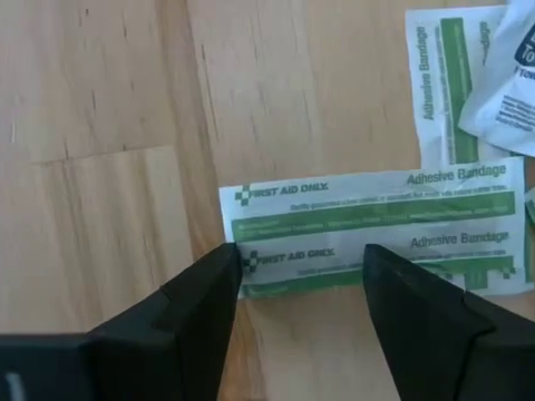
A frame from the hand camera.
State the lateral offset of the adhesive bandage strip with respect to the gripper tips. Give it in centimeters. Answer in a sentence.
The off-center distance of the adhesive bandage strip from the gripper centerline is 1.9 centimeters to the right.

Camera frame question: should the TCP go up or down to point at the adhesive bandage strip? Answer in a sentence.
Judging by the wrist camera, the tool tip reaches alignment with the adhesive bandage strip by moving up.

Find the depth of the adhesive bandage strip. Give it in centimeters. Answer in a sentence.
The distance between the camera and the adhesive bandage strip comes out to 9.5 centimeters.

